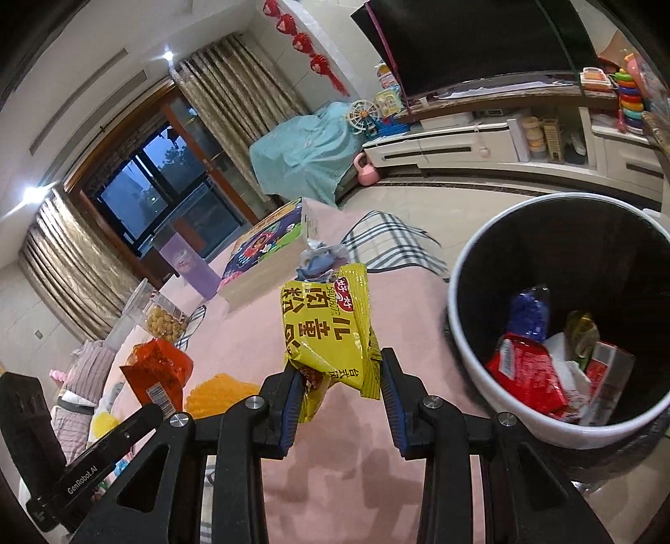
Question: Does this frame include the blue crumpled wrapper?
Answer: yes

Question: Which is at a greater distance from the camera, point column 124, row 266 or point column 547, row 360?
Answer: point column 124, row 266

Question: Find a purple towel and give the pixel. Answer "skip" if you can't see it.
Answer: skip

